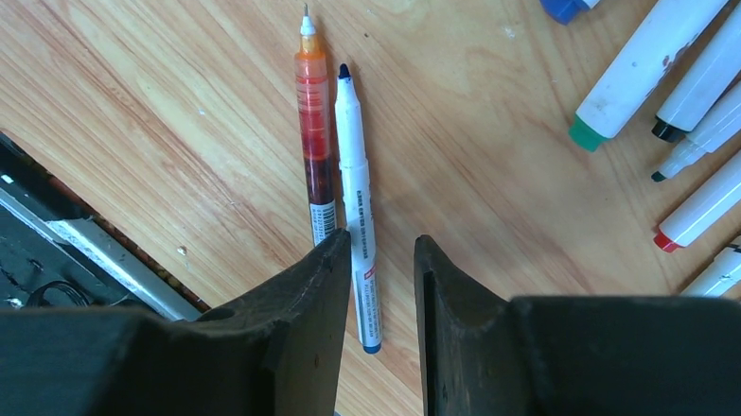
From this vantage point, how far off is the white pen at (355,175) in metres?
0.138

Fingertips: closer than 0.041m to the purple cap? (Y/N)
N

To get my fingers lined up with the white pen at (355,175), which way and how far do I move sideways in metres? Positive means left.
+0.008

